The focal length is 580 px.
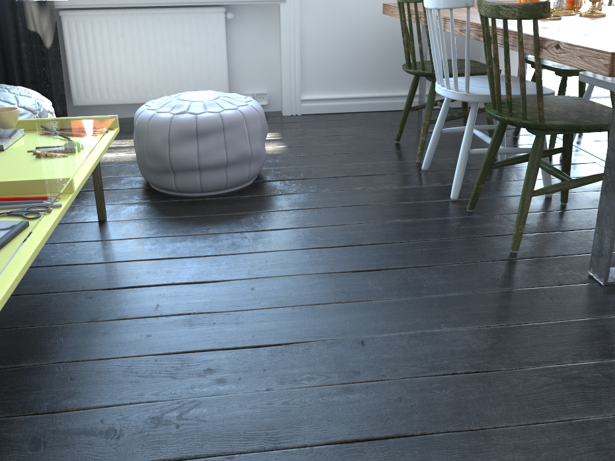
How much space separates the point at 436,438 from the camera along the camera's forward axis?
126cm

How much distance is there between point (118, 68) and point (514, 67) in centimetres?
253

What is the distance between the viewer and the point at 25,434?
1280 millimetres

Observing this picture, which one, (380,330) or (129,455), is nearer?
(129,455)

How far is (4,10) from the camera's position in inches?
124

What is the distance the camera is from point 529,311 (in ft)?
5.53

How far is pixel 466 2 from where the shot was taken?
208cm

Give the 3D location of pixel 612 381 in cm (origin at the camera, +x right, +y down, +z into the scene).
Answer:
(71, 35, 142)

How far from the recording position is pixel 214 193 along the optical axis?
252cm

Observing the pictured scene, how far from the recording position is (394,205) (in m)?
2.39

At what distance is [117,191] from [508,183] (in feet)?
5.69

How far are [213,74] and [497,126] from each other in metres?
2.10

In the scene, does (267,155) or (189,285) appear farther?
(267,155)

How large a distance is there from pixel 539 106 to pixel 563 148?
0.48 meters

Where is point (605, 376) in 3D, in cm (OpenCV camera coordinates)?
(70, 34, 143)

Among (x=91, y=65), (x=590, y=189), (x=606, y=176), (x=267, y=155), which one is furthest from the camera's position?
(x=91, y=65)

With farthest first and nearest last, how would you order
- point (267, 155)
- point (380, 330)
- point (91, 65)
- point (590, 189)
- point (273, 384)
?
point (91, 65) > point (267, 155) > point (590, 189) > point (380, 330) > point (273, 384)

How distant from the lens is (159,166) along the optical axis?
2.42 m

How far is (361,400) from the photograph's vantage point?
136 centimetres

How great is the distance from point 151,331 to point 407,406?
2.31 ft

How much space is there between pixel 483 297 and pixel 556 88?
3253 mm

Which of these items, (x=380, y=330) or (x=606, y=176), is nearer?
(x=380, y=330)

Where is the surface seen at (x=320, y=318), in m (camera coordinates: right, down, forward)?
(0.04, 0.24, 1.66)
